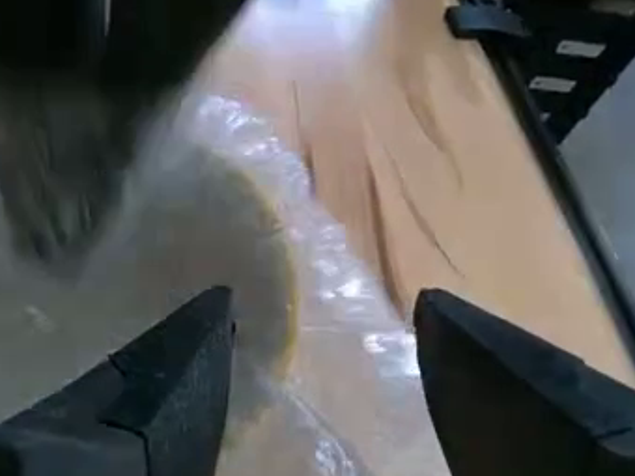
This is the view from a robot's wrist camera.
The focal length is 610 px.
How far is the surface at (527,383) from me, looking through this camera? 7.3 centimetres
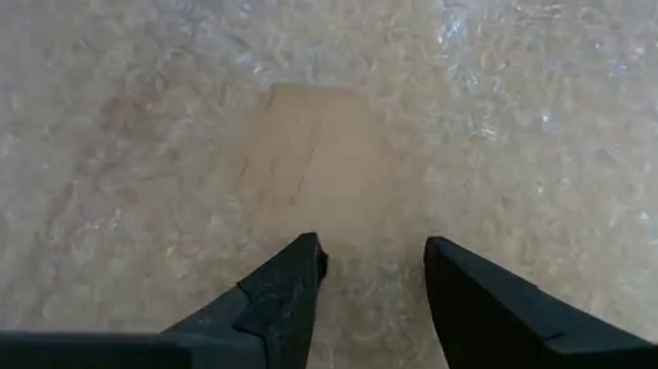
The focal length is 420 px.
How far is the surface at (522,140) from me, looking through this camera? 12.7 centimetres
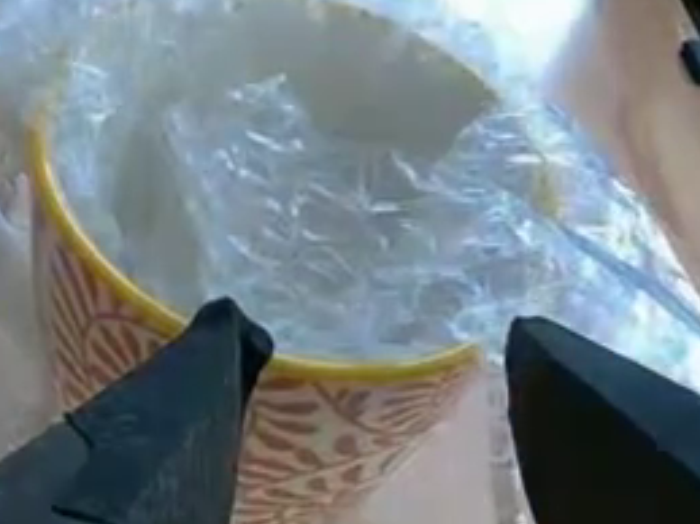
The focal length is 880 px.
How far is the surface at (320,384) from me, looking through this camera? 13.1 centimetres
